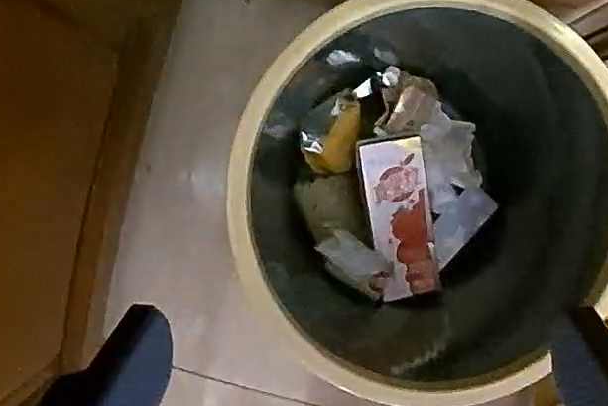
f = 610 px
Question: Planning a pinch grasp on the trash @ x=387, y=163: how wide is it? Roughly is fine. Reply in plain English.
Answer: Something like 5 cm.

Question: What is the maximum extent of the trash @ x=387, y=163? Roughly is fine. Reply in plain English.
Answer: That's around 13 cm.

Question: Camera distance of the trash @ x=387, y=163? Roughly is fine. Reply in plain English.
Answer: Roughly 47 cm.

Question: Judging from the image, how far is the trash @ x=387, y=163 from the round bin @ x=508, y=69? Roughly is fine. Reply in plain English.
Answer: roughly 12 cm

